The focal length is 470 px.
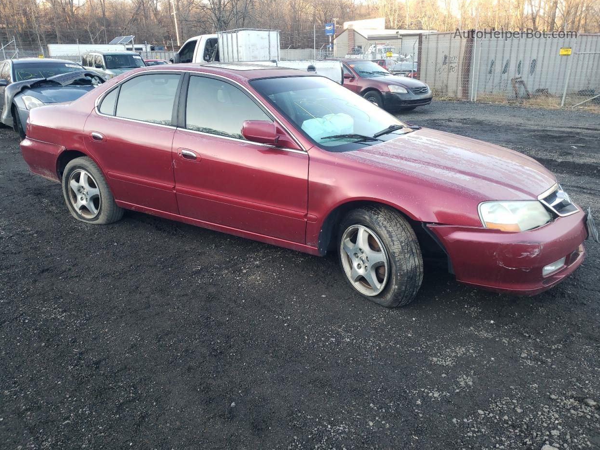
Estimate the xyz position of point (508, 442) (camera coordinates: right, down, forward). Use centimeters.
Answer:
(96, 100, 214)

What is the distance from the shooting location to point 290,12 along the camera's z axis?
61.0 metres

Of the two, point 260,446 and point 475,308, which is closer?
point 260,446

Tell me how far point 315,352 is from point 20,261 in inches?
113

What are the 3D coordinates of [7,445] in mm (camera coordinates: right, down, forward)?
(-1356, 1021, 2162)

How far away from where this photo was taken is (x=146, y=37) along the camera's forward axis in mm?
52322

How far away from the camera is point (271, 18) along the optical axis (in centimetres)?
5506

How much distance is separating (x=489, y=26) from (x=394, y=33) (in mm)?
11015

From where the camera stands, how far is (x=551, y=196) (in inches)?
126

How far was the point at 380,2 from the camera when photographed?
77.1 meters

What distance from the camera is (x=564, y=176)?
6458 millimetres

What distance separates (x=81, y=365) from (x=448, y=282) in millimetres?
2632

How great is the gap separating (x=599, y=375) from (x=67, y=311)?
3364 mm

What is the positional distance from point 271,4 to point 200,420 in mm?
60249

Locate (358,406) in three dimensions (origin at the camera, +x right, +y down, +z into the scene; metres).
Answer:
(0.30, 0.93, 2.38)

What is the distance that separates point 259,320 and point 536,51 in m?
17.0

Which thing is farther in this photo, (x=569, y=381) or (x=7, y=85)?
(x=7, y=85)

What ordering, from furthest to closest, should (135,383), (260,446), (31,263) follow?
1. (31,263)
2. (135,383)
3. (260,446)

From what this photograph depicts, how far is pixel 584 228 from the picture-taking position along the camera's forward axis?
3.18 m

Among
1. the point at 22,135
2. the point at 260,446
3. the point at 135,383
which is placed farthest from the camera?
the point at 22,135

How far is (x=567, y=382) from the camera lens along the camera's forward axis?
98.8 inches

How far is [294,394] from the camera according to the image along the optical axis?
8.13 feet
